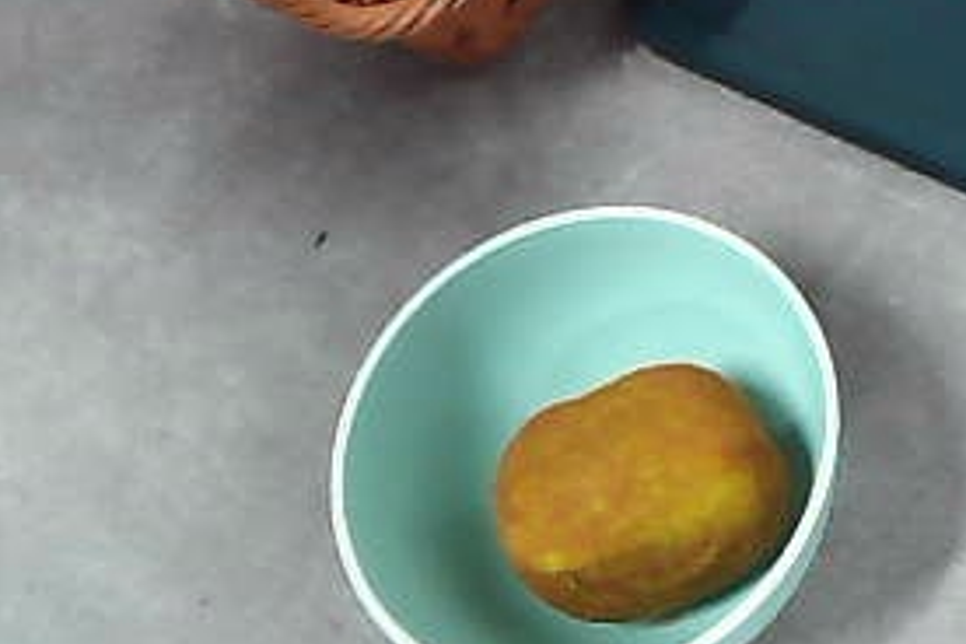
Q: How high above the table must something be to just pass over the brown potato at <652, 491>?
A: around 4.5 centimeters
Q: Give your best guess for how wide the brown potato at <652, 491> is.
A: around 6.7 centimeters
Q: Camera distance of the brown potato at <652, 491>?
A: around 35.6 centimeters
